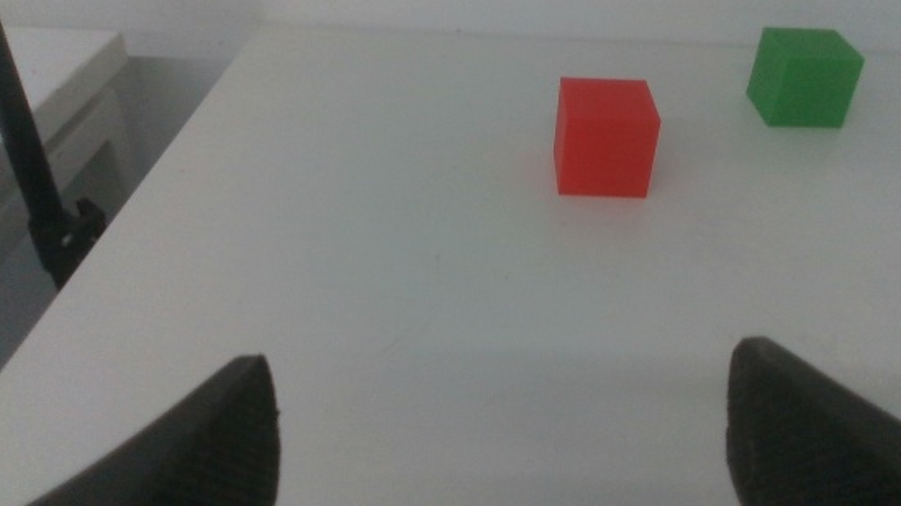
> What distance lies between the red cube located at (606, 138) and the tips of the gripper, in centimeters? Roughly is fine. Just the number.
30
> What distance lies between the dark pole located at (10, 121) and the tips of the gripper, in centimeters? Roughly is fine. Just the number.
44
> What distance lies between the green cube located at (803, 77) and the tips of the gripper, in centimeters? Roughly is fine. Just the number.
43
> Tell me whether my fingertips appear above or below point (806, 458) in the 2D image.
above
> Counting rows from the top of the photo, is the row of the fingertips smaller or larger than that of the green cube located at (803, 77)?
larger
